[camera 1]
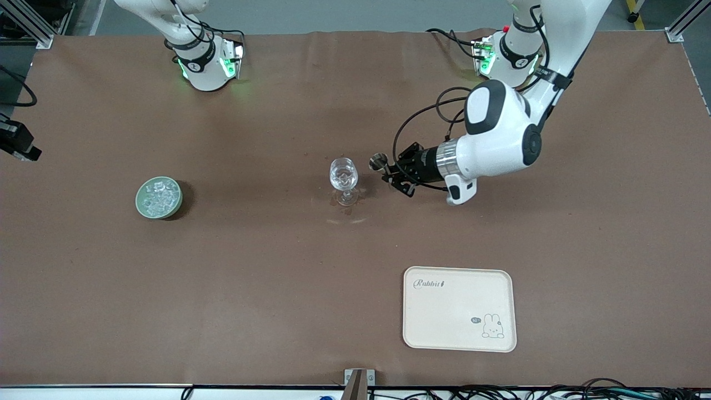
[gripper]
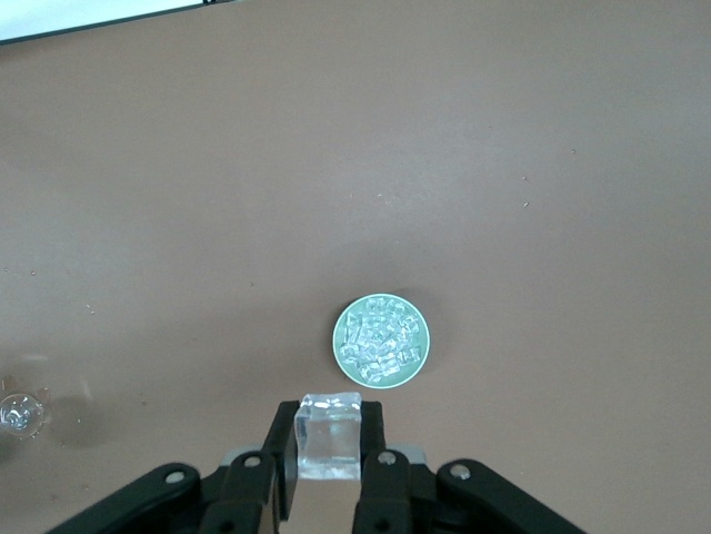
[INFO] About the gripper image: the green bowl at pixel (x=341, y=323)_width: 13.5 centimeters
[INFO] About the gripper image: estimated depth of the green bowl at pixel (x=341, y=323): 60.4 centimeters
